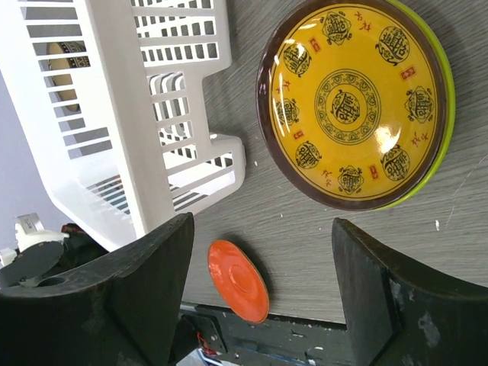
<question>which way does the white dish rack at <136, 167> need to move to get to the yellow patterned plate at <356, 85>? left or right? Return JSON.</question>
<answer>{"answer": "right"}</answer>
<question>To put the white dish rack at <136, 167> at the yellow patterned plate at <356, 85>, which way in the frame must it move? Answer with up or down. Return JSON.</question>
<answer>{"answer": "up"}</answer>
